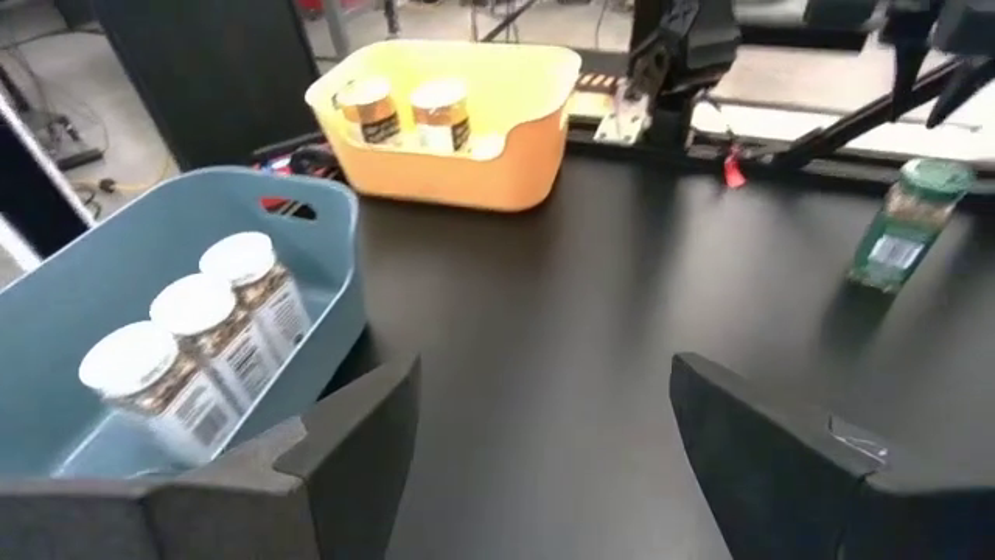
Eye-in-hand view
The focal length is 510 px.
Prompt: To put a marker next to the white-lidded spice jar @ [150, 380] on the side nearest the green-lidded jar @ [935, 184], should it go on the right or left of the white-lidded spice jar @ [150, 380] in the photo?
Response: Right

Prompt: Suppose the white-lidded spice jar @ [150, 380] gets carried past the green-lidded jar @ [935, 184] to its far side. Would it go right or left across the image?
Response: Right

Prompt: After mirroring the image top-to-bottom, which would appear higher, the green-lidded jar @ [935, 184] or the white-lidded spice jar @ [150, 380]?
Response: The white-lidded spice jar

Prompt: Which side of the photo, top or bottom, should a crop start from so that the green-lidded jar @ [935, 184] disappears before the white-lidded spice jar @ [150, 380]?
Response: Top

